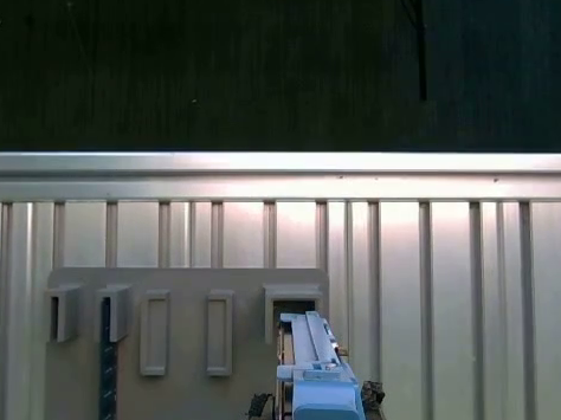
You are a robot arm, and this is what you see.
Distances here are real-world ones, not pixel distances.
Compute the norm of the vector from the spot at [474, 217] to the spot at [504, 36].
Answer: 105.6 centimetres
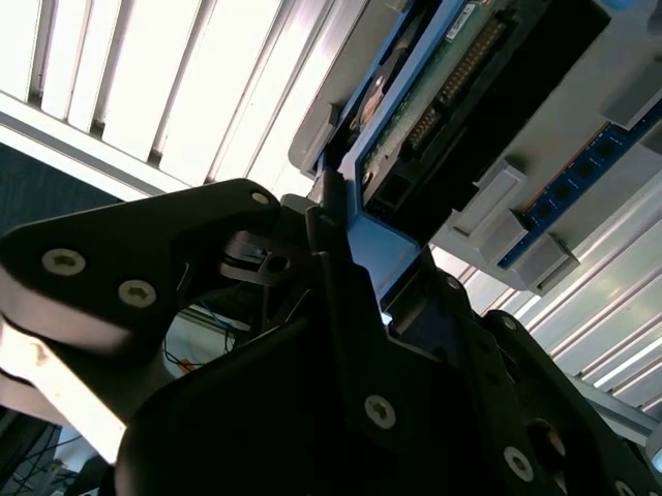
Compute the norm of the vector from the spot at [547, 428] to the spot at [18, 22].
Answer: 32.1 centimetres
